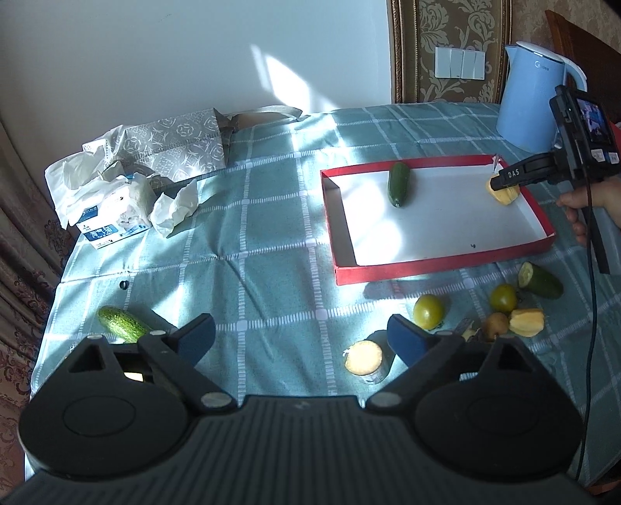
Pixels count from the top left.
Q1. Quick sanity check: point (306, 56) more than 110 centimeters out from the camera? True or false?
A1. False.

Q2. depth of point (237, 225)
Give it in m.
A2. About 0.415 meters.

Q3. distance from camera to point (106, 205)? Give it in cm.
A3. About 39.3 centimeters.

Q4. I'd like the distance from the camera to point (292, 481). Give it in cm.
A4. About 3.8 centimeters.

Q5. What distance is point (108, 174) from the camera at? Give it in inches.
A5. About 16.6 inches.

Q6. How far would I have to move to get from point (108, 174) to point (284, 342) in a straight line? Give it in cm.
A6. About 41.7 centimeters.

